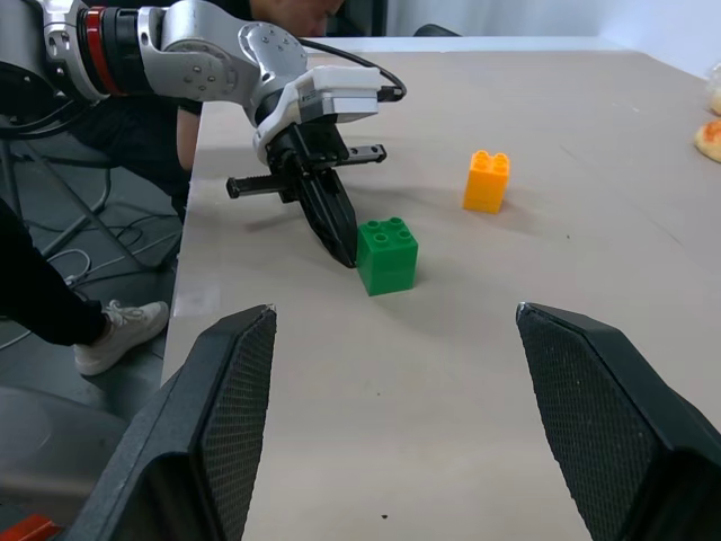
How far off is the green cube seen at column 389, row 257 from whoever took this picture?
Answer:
Roughly 27.5 centimeters from the viewpoint.
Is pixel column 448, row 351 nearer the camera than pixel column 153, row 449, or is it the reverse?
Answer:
Pixel column 153, row 449 is nearer the lens.
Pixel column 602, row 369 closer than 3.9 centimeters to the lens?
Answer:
no
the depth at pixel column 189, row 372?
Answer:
I'd say 7.0 centimeters.
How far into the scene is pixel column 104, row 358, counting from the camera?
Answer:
Maybe 111.7 centimeters.
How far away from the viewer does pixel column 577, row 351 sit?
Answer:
Estimated at 7.7 centimeters.
